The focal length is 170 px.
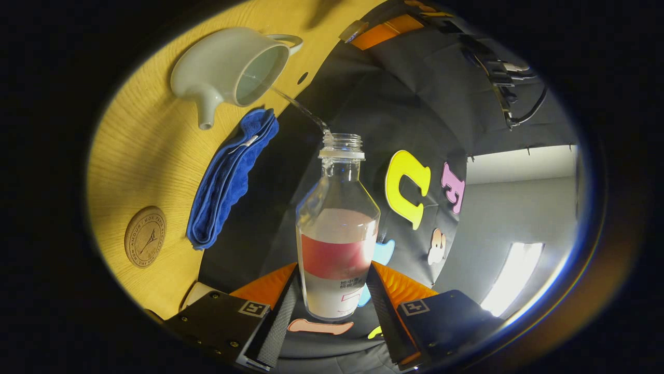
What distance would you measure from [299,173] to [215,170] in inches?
11.34

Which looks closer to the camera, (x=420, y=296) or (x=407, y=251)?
(x=420, y=296)

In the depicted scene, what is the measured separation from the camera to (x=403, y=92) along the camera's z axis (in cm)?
55.5

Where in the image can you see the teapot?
(231, 67)

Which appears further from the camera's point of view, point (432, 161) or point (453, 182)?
point (453, 182)

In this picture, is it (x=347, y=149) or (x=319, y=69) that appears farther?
(x=319, y=69)

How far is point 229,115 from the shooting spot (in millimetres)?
190

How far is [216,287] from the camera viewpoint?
334mm

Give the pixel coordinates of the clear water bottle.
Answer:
[337, 228]

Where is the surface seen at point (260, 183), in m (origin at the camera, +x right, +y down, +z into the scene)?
(-0.209, -0.028, 0.448)

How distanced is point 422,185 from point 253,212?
0.721 metres

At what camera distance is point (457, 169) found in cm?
77.4

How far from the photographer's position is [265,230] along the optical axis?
43.3 centimetres

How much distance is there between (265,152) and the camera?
0.469 m

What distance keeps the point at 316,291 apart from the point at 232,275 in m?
0.438

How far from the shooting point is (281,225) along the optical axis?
1.492ft

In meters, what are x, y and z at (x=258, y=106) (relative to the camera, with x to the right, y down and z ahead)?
(-0.153, -0.199, 0.277)

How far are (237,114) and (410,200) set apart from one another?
29.85 inches

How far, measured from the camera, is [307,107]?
0.539m
